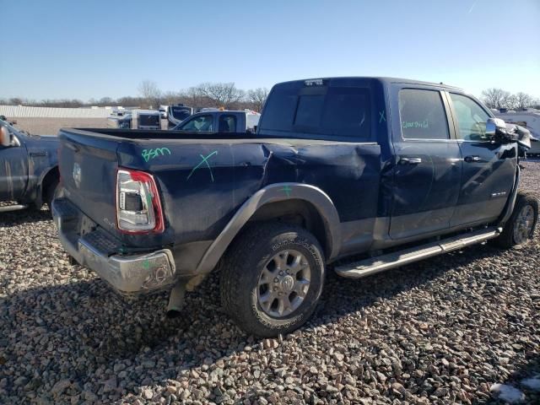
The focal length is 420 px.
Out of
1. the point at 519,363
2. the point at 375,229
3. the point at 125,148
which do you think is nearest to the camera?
the point at 125,148

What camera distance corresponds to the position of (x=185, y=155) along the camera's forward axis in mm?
2568

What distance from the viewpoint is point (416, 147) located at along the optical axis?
3.83 meters

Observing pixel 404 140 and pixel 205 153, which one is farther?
pixel 404 140

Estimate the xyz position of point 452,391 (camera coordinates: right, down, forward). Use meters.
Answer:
(1.14, 1.18, 2.63)

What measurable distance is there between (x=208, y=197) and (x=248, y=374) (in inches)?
46.2

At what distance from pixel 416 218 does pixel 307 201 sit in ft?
4.48

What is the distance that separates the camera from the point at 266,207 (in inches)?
124

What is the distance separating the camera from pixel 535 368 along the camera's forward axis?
2.92m

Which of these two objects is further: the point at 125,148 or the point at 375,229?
the point at 375,229

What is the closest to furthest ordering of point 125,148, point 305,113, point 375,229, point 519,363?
point 125,148 → point 519,363 → point 375,229 → point 305,113

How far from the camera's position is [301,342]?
10.3 feet

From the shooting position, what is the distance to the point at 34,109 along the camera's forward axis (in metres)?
49.1

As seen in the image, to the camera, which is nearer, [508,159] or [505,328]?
[505,328]

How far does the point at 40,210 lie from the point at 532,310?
698cm

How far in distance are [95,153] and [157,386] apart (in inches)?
60.5

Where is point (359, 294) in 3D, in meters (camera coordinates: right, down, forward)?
(0.84, 0.87, 3.99)

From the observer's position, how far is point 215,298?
3764 millimetres

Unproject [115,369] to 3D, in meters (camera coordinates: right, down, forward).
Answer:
(-1.01, 1.10, 2.76)

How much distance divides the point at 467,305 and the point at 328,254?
144 cm

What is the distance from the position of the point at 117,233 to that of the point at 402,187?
240 centimetres

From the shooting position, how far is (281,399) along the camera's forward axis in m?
2.49

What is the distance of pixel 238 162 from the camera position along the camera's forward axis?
2771 mm
